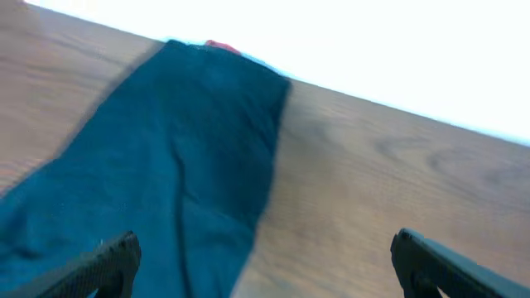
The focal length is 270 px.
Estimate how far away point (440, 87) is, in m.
0.445
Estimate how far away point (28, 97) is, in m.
0.414
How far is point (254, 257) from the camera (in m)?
0.352
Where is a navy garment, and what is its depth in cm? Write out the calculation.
Position in the image: (161, 172)
Edge pixels: (45, 164), (273, 173)
Apparent size = √((273 - 45)² + (173 - 164)²) = 228 px
Physical size ≈ 27.2 cm
Depth = focal length · physical size / apparent size = 270 · 27.2 / 228 = 32.2 cm
